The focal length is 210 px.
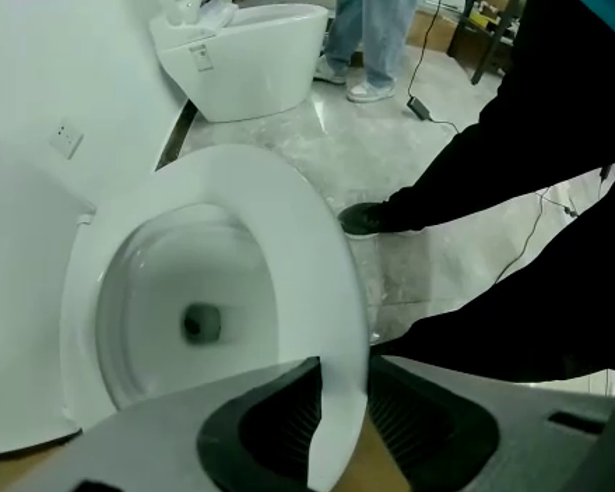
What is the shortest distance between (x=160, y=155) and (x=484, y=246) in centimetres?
128.2

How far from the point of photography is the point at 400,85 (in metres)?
0.92

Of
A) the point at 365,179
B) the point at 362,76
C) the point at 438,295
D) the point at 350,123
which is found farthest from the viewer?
the point at 362,76

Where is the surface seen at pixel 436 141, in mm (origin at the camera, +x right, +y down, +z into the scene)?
(542, -464, 763)

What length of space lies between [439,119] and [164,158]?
1226 millimetres

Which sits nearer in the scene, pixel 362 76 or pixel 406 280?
pixel 406 280

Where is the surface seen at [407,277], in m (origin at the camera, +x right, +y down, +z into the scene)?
(0.306, 0.096, 0.598)

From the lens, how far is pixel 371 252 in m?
0.64

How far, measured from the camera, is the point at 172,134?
2.652 feet

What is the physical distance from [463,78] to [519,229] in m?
1.09

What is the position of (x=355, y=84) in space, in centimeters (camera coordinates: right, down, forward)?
(21.4, -81.6, 90.6)

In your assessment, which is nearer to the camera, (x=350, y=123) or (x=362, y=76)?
(x=350, y=123)

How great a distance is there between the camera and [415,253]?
619 millimetres

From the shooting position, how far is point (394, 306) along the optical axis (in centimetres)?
57.5

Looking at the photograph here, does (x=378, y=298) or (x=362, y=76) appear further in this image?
(x=362, y=76)

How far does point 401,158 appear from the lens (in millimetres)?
743

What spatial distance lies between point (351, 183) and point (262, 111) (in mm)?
531

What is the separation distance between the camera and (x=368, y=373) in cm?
8.5

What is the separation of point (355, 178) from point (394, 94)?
23.98 inches

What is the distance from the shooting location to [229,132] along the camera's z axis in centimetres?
87.9

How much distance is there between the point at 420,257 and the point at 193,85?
1.06 metres

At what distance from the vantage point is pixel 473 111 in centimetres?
83.0

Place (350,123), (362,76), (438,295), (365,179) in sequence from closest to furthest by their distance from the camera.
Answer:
1. (438,295)
2. (365,179)
3. (350,123)
4. (362,76)
